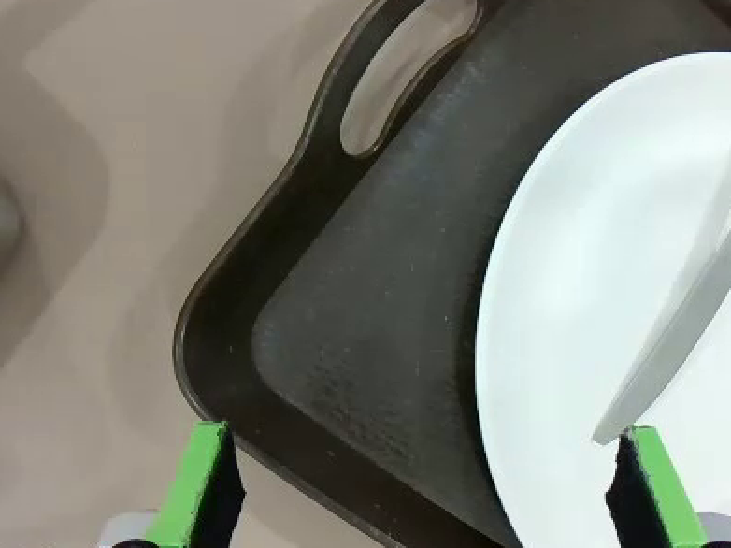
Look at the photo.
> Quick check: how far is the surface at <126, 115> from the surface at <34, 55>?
5.1 centimetres
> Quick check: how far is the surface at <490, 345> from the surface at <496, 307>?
1.3 centimetres
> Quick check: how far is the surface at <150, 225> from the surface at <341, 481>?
11.4 centimetres
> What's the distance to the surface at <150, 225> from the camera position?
24.2 centimetres
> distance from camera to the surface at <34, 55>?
24.3 centimetres
